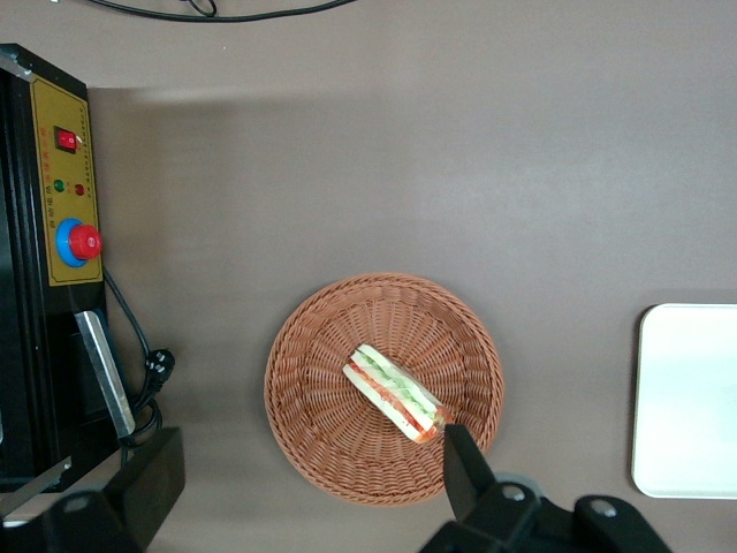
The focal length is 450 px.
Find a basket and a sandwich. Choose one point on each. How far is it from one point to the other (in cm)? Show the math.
Basket: pixel (305, 347), depth ≈ 58.1 cm
Sandwich: pixel (394, 395), depth ≈ 50.5 cm
Offset across the image ≈ 12.0 cm
Depth offset = 58.1 − 50.5 = 7.6 cm
Straight-line distance = √(offset across the image² + depth offset²) = √(12.0² + 7.6²) = 14.2 cm
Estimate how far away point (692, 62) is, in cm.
56.9
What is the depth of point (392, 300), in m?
0.58
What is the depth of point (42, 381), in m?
0.48
